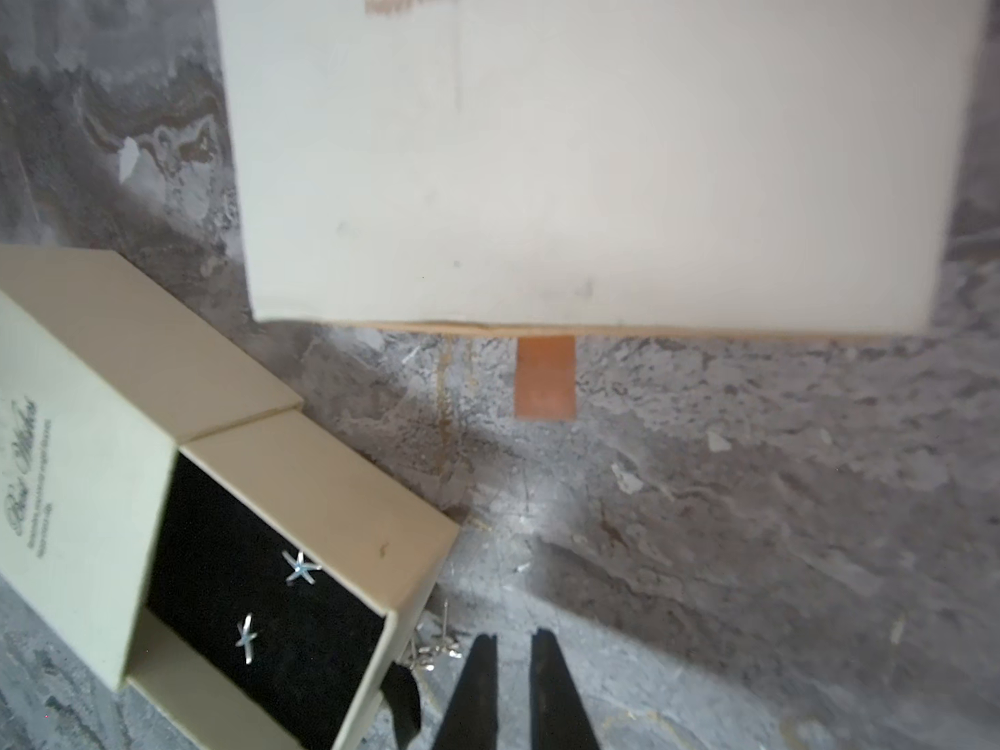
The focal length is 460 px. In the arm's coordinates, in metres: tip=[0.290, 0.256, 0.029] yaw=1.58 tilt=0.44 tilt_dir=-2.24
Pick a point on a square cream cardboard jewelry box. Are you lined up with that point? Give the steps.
Square cream cardboard jewelry box: pixel (94, 388)
Where the gripper would land: (547, 608)
Gap right in the picture ≈ -0.090 m
Gap up in the picture ≈ 0.052 m
Picture right, in the arm's axes = (cos(yaw), sin(yaw)) = (cos(1.58), sin(1.58)) = (-0.009, 1.000)
Picture up, in the arm's axes = (-sin(yaw), cos(yaw)) = (-1.000, -0.009)
Move = gap right × picture right + gap up × picture up = -0.090 × (-0.009, 1.000) + 0.052 × (-1.000, -0.009) = (-0.051, -0.090) m
New position = tip + move = (0.290, 0.256) + (-0.051, -0.090) = (0.239, 0.166) m
Length of the move = √((-0.051)² + (-0.090)²) = 0.103 m
Lined up (within 0.02 m)? 0.103 ≥ 0.02, so no
